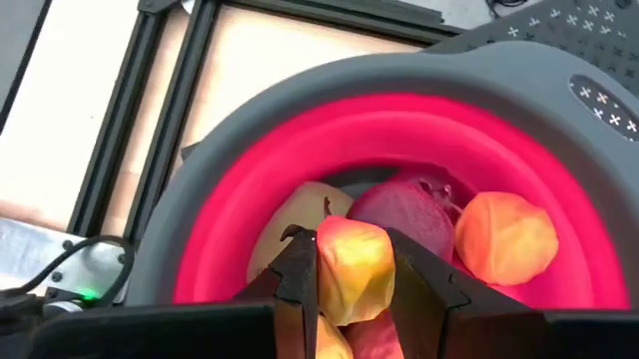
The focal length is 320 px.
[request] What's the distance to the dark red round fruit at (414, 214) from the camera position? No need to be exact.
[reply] 13 cm
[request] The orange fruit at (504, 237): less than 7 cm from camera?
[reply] no
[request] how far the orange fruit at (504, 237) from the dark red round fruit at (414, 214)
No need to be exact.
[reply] 4 cm
